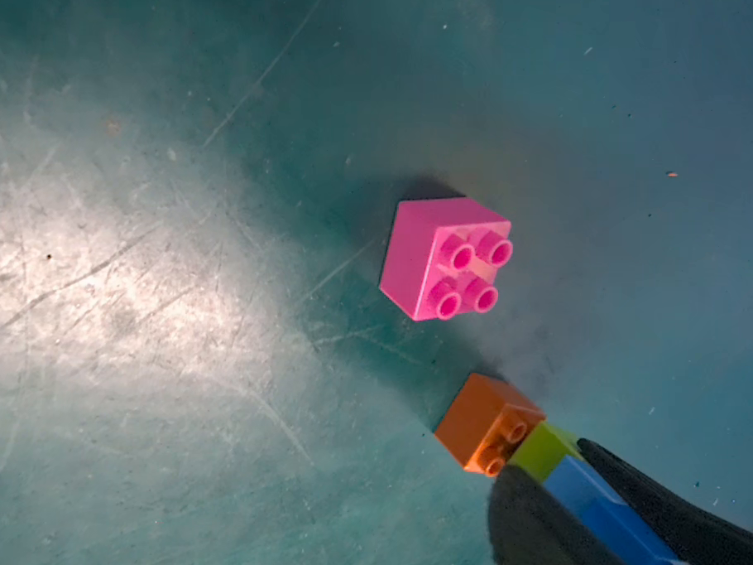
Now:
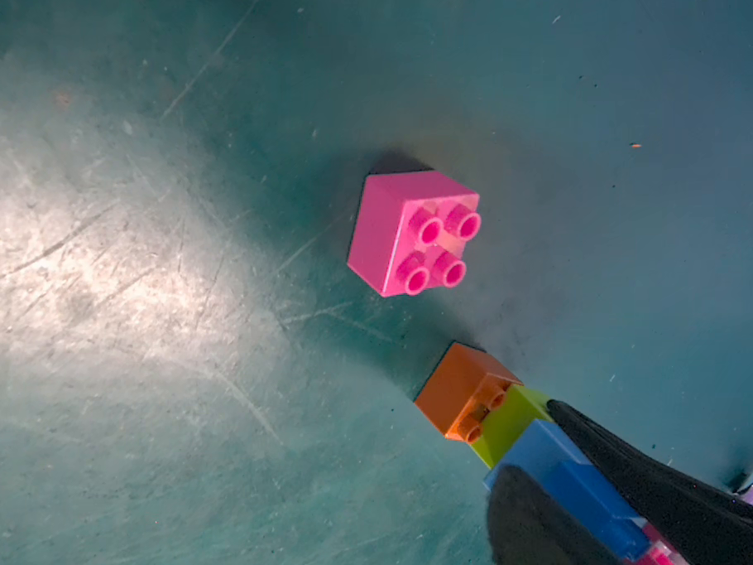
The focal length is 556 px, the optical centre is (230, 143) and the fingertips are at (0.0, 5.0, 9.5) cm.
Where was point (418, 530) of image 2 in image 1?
[449, 560]
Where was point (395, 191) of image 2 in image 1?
[427, 217]
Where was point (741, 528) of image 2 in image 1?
out of view
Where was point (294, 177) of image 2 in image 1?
[328, 202]
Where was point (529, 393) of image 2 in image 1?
[557, 430]
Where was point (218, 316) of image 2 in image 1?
[253, 335]
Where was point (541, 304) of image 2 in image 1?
[573, 333]
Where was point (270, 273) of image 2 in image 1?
[303, 295]
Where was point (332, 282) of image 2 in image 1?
[364, 305]
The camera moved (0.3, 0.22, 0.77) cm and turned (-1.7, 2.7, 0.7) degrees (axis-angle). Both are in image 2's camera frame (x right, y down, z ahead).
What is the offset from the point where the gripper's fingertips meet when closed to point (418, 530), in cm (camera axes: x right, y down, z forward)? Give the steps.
Match in image 1: (449, 560)
Lens distortion: small
Without the rotation = (449, 560) rotated by (1.7, -2.7, -0.7) degrees = (420, 526)
Shift in y = 526 - 530 = -4 px, too small to triangulate
Depth by eye ≈ 28.8 cm
Right of the camera ≈ 9.7 cm
Down from the camera ≈ 18.7 cm
From the fingertips = (right, down, depth) - fingertips = (9.7, 18.7, 28.8) - (0.0, 5.0, 9.5) = (9.7, 13.7, 19.3) cm
Would the fingertips close on that exact spot? no
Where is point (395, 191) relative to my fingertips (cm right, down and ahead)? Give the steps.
Match in image 1: (427, 217)
Lens distortion: small
Without the rotation = (427, 217) rotated by (1.7, -2.7, -0.7) degrees = (398, 197)
Shift in y = 197 - 191 = 6 px, too small to triangulate
Depth by eye ≈ 17.1 cm
Right of the camera = (x - centre x) × depth / focal length = (395 - 230) × 17.1 / 556 = 5.1 cm
Down from the camera = (y - centre y) × depth / focal length = (191 - 143) × 17.1 / 556 = 1.5 cm
From the fingertips = (right, down, depth) - fingertips = (5.1, 1.5, 17.1) - (0.0, 5.0, 9.5) = (5.1, -3.5, 7.6) cm
Would the fingertips close on that exact spot? no
